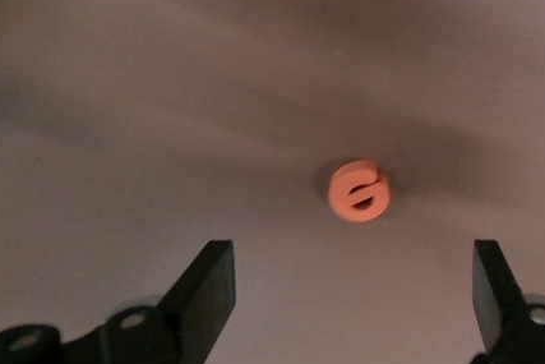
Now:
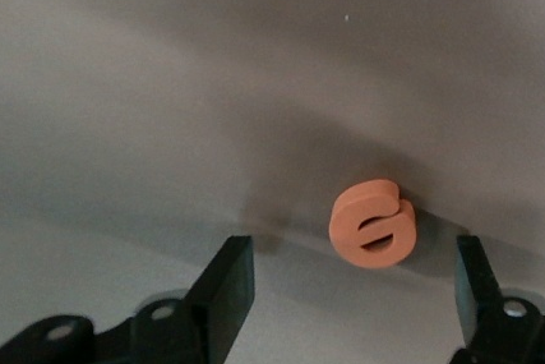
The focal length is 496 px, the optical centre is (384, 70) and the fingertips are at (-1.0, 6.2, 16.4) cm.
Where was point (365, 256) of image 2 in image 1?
[355, 212]
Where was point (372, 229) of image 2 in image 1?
[358, 194]
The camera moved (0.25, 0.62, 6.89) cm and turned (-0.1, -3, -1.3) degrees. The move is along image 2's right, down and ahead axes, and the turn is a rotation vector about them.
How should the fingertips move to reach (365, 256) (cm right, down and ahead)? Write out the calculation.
Same point in image 1: (355, 212)
Lens distortion: small
Without the rotation = (355, 212) rotated by (0.1, 3, 1.3) degrees = (378, 210)
Shift in y = 210 - 256 = -46 px
Pixels from centre = 210 - 70 = 140 px
Depth = (focal length * move down - pixels from centre * move ahead) / shift = (496 * 0.62 - 140 * 6.89) / (-46) = (307.52 - 964.6) / (-46) = -657.08 / (-46) = 14.3 cm
Right of the camera = (x - centre x) * depth / focal length = (365 - 384) * 14.3 / 496 = -0.5 cm
Down from the camera = (y - centre y) * depth / focal length = (256 - 70) * 14.3 / 496 = 5.4 cm
From the fingertips = (right, down, depth) - fingertips = (-0.5, 5.4, 14.3) - (-1.0, 6.2, 16.4) = (0.5, -0.8, -2.1) cm
Would closing now pinch that exact spot? maybe
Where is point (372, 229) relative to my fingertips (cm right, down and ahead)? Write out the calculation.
Same point in image 1: (358, 194)
Lens distortion: small
Without the rotation = (358, 194) rotated by (0.1, 3, 1.3) degrees = (381, 193)
Shift in y = 193 - 229 = -36 px
Pixels from centre = 193 - 70 = 123 px
Depth = (focal length * move down - pixels from centre * move ahead) / shift = (496 * 0.62 - 123 * 6.89) / (-36) = (307.52 - 847.47) / (-36) = -539.95 / (-36) = 15.0 cm
Right of the camera = (x - centre x) * depth / focal length = (372 - 384) * 15.0 / 496 = -0.4 cm
Down from the camera = (y - centre y) * depth / focal length = (229 - 70) * 15.0 / 496 = 4.8 cm
From the fingertips = (right, down, depth) - fingertips = (-0.4, 4.8, 15.0) - (-1.0, 6.2, 16.4) = (0.6, -1.4, -1.4) cm
Would closing now pinch that exact spot? maybe
